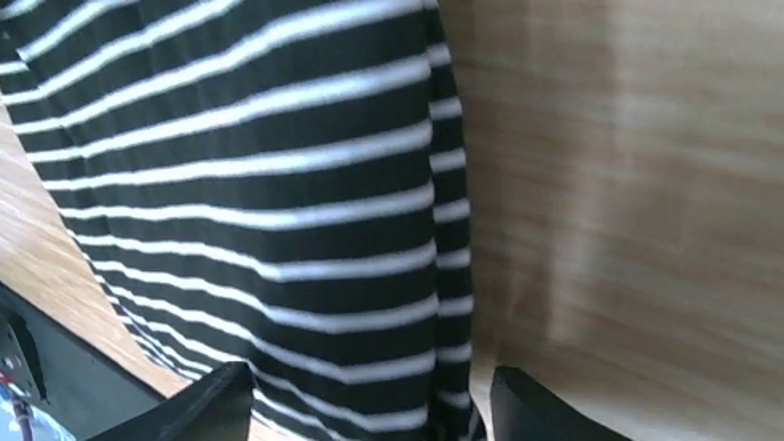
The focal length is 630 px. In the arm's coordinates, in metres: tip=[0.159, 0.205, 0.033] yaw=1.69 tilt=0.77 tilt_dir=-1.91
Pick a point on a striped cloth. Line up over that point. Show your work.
Striped cloth: at (229, 88)
Spot straight below the gripper: (367, 378)
Error right in the image ≈ -0.035 m
Error up in the image ≈ 0.064 m
Image right, in the arm's axes = (cos(yaw), sin(yaw)) = (cos(1.69), sin(1.69)) = (-0.119, 0.993)
Image up, in the arm's axes = (-sin(yaw), cos(yaw)) = (-0.993, -0.119)
Move = error right × image right + error up × image up = -0.035 × (-0.119, 0.993) + 0.064 × (-0.993, -0.119) = (-0.059, -0.042) m
New position = tip + move = (0.159, 0.205) + (-0.059, -0.042) = (0.100, 0.163) m
Length of the move = √((-0.059)² + (-0.042)²) = 0.072 m
Lined up before moving (within 0.02 m)? 0.072 ≥ 0.02, so no
